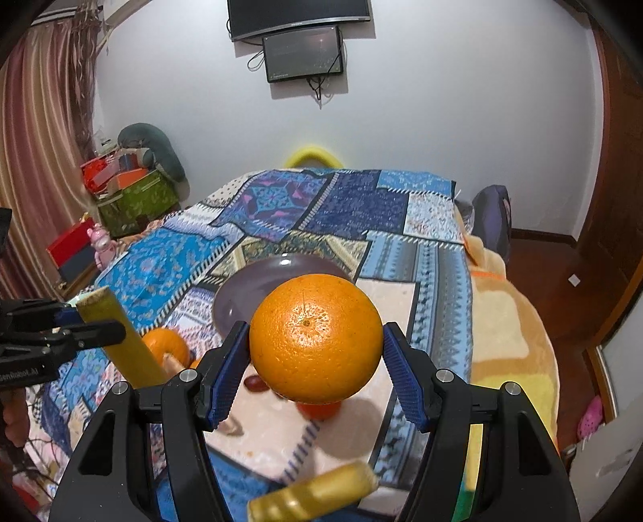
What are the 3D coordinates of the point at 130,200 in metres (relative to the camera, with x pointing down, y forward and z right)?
(-0.389, 1.147, -1.090)

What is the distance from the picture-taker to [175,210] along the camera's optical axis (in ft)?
5.20

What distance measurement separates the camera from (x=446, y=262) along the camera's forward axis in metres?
0.38

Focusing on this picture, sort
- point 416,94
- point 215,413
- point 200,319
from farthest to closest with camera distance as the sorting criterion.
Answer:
point 416,94
point 200,319
point 215,413

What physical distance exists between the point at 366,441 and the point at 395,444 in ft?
0.09

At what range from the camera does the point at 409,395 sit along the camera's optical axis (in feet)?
0.24

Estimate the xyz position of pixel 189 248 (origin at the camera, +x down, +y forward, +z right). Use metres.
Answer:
(-0.035, 0.447, -0.246)

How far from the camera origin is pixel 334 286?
0.362ft

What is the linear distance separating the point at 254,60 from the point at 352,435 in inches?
60.89

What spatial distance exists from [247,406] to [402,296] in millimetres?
241

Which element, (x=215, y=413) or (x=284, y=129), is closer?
(x=215, y=413)

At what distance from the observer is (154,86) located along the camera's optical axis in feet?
3.52

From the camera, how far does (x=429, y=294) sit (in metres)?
0.32

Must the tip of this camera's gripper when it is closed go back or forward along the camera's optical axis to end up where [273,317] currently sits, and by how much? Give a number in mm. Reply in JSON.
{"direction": "back", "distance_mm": 25}

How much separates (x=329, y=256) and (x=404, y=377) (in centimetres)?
35.9

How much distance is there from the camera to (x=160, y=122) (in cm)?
123.9

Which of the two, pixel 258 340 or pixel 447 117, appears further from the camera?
pixel 447 117

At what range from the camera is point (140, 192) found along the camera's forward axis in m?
1.21

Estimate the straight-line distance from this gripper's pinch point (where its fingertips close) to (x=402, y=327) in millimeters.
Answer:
194

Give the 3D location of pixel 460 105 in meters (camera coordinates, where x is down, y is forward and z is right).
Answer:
(-0.853, 0.940, 0.776)

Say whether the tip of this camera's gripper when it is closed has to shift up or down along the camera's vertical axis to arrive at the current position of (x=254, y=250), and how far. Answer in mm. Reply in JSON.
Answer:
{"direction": "up", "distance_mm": 65}

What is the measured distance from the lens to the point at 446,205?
48.2 cm

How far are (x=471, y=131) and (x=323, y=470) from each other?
151.4 centimetres

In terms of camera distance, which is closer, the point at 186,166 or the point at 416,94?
the point at 416,94

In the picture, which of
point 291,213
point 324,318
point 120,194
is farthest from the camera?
point 120,194

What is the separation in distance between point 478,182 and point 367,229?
3.937 feet

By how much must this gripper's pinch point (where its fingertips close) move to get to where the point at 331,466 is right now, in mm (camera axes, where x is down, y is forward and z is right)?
(145, 41, 15)
